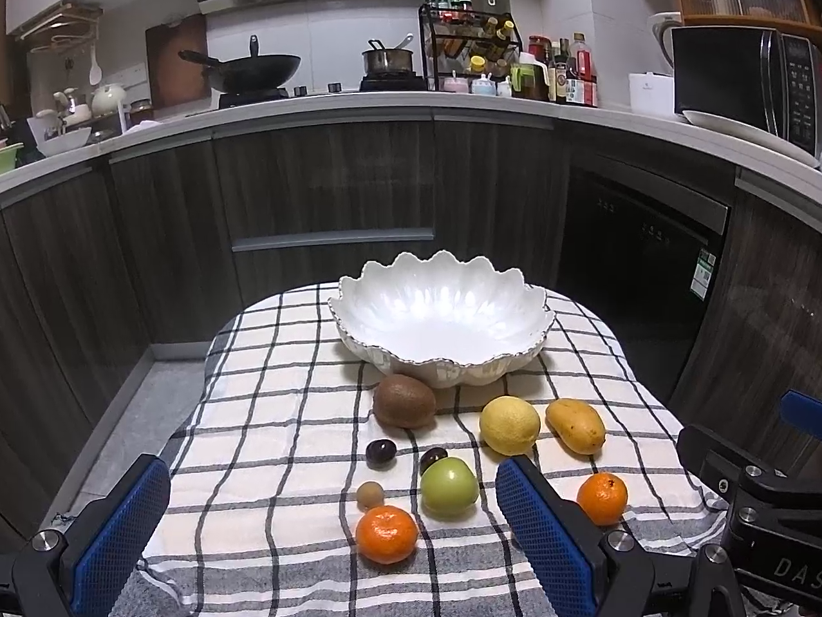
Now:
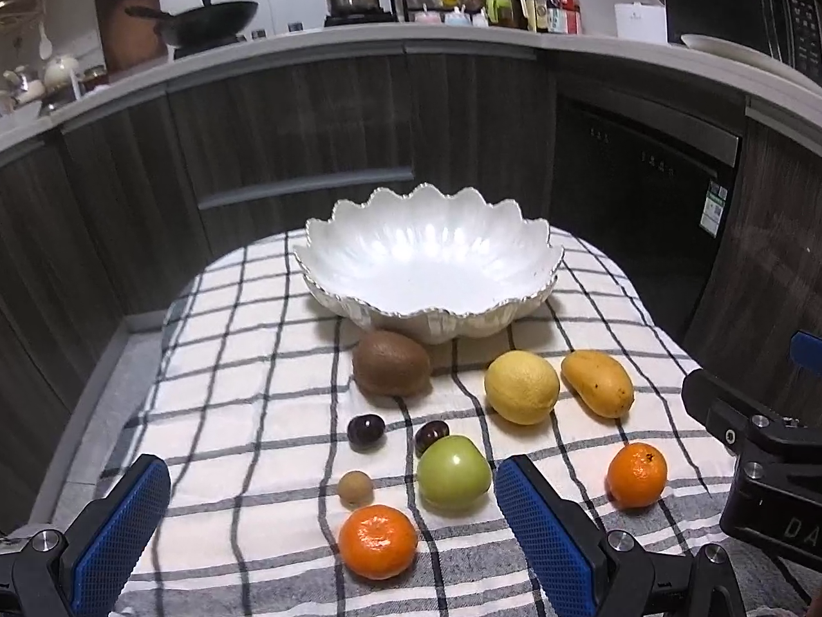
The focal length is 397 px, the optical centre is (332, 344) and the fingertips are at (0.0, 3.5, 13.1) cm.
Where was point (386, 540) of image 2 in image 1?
[394, 530]
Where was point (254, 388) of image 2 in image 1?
[288, 414]
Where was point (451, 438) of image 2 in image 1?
[449, 459]
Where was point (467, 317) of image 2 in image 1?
[468, 367]
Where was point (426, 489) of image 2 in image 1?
[427, 497]
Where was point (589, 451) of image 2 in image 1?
[563, 480]
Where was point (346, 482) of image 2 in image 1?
[363, 489]
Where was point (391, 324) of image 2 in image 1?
[406, 369]
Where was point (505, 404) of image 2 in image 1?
[494, 437]
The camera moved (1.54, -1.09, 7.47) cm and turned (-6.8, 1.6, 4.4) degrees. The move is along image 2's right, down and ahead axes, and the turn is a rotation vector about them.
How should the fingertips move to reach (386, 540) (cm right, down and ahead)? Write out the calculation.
Match in image 1: (394, 530)
Lens distortion: noticeable, but triangulation still works here
With the camera's turn undone = (394, 530) rotated by (6.8, -1.6, -4.4) degrees = (392, 470)
Shift in y = 470 − 540 = -70 px
Pixels from centre = 470 − 344 = 126 px
Depth = (focal length × move down − pixels from centre × move ahead) / shift = (397 × (-1.09) − 126 × 7.47) / (-70) = (-432.73 − 941.22) / (-70) = -1373.95 / (-70) = 19.6 cm
Right of the camera ≈ 2.9 cm
Down from the camera ≈ 10.6 cm
Offset = (right, down, depth) − fingertips = (2.9, 10.6, 19.6) − (0.0, 3.5, 13.1) = (2.9, 7.1, 6.5) cm
Between the fingers? no
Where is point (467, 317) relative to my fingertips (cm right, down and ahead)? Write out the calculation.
Match in image 1: (468, 367)
Lens distortion: too large to triangulate
Depth ≈ 30.5 cm
Right of the camera ≈ 10.8 cm
Down from the camera ≈ -2.2 cm
Offset = (right, down, depth) − fingertips = (10.8, -2.2, 30.5) − (0.0, 3.5, 13.1) = (10.8, -5.7, 17.4) cm
Between the fingers? no
